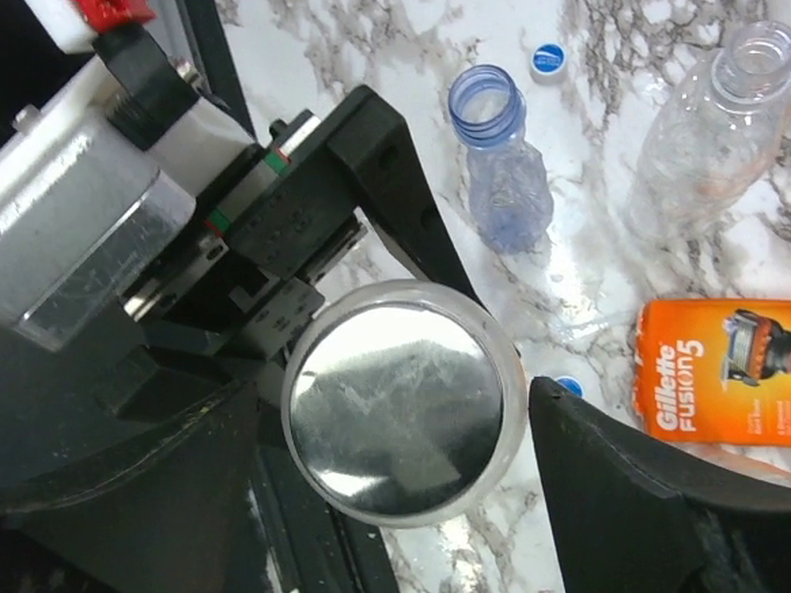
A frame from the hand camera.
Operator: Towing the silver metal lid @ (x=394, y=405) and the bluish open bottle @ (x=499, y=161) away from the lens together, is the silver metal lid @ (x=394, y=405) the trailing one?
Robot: yes
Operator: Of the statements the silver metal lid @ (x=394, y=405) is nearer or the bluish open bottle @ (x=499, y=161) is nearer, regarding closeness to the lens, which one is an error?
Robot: the bluish open bottle is nearer
